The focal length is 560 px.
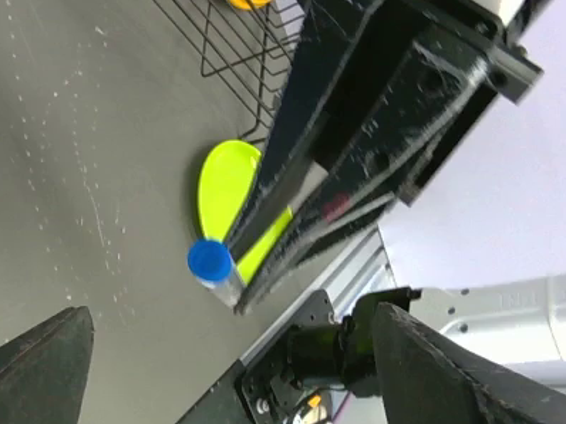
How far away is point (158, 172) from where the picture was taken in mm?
475

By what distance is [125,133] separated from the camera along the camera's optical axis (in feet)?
1.479

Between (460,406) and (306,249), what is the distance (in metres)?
0.130

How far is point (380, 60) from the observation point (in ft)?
0.642

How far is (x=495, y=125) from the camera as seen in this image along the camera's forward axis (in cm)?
73.5

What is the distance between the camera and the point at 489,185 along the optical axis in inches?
30.13

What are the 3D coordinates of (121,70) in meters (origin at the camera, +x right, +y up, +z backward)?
(-0.136, 0.119, -0.463)

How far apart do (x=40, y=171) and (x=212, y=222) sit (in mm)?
176

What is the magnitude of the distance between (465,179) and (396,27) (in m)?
0.624

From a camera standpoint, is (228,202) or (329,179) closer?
(329,179)

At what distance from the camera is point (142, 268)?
1.430ft

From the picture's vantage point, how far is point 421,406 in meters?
0.110

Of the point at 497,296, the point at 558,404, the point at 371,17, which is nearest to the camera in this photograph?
the point at 558,404

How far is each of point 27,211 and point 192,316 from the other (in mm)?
174

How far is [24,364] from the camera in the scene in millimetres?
97

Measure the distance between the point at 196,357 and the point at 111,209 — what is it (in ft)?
0.483

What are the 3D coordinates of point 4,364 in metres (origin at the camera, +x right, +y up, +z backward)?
(-0.051, -0.028, -0.095)

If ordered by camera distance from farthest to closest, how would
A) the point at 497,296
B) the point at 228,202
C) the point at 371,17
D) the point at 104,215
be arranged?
the point at 228,202 > the point at 497,296 > the point at 104,215 > the point at 371,17

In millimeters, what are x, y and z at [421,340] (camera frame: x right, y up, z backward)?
(28, -27, -116)

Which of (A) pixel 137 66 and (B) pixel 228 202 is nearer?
(A) pixel 137 66

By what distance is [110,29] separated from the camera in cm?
46.1

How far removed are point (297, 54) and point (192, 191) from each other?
328 millimetres

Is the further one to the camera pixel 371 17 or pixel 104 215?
pixel 104 215
